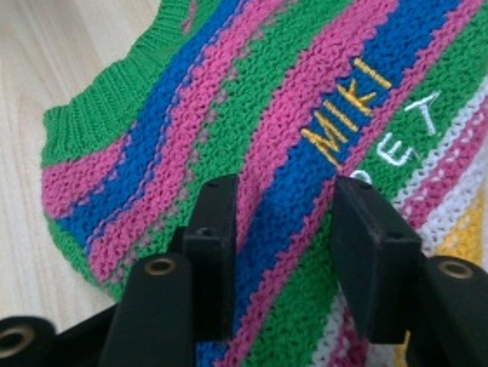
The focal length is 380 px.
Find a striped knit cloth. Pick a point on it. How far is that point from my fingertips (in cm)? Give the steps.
Where the fingertips would meet: at (277, 206), depth ≈ 11.2 cm
Striped knit cloth: at (303, 75), depth ≈ 10.1 cm
Forward = object depth - fingertip depth = 10.1 - 11.2 = -1.1 cm
Right of the fingertips ≈ 0.6 cm
Down from the fingertips ≈ -3.6 cm
Total distance = sqrt(forward^2 + right^2 + down^2) = sqrt((-1.1)^2 + 0.6^2 + (-3.6)^2) = 3.8 cm
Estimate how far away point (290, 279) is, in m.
0.09
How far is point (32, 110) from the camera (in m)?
0.16
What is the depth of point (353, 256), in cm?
7.8
